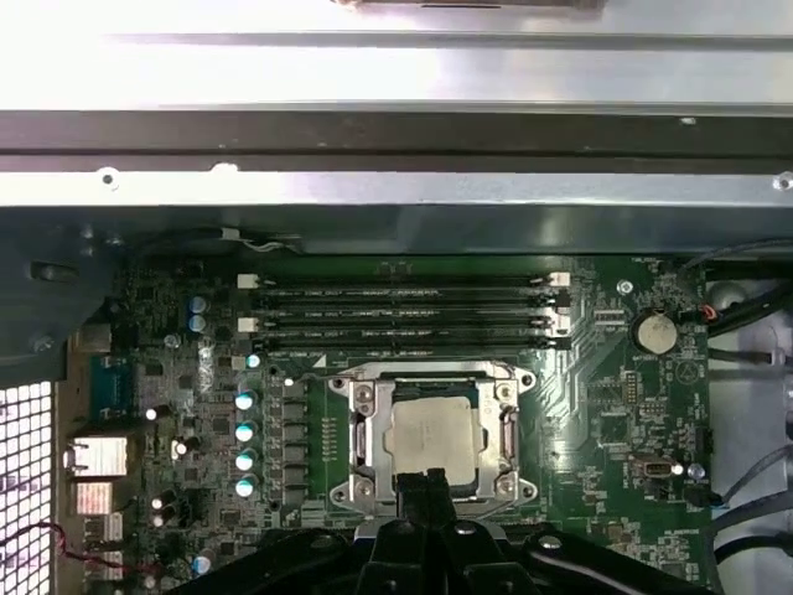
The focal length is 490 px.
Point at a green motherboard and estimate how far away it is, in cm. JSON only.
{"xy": [599, 439], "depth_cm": 24.8}
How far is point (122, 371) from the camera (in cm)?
23.7
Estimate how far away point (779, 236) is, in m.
0.21
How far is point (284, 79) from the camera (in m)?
0.27
